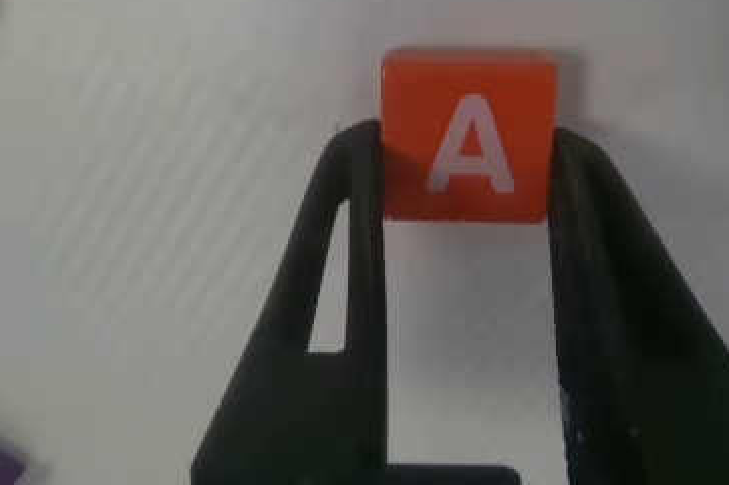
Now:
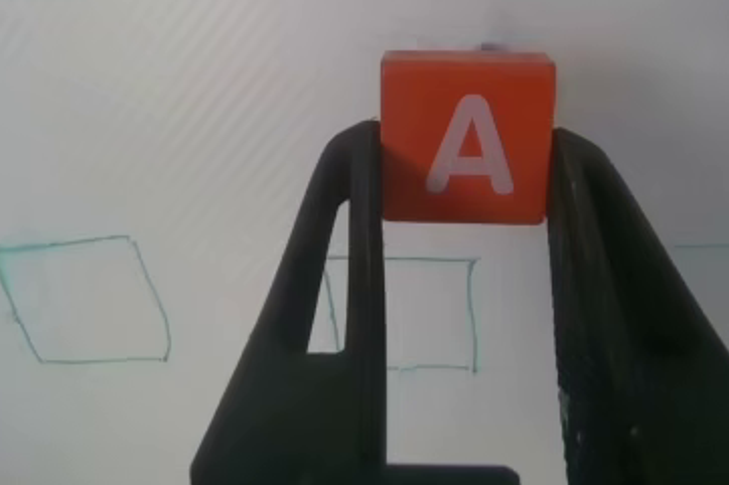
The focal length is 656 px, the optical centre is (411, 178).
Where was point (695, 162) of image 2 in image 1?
out of view
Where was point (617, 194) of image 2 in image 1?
on the gripper
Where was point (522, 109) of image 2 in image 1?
moved
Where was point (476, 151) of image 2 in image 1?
moved
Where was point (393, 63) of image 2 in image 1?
moved
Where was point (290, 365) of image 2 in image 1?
on the gripper
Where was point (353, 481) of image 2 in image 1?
on the gripper
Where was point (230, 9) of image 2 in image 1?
out of view
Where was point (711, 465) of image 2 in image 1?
on the gripper
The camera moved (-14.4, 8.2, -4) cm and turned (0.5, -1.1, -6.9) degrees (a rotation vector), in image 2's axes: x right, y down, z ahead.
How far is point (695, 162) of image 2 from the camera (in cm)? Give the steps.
Same point in image 1: out of view, so can't triangulate
Estimated depth ≈ 20.3 cm
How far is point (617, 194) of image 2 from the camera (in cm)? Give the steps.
Same point in image 1: it moves with the camera, so can't triangulate
Estimated depth ≈ 10.3 cm
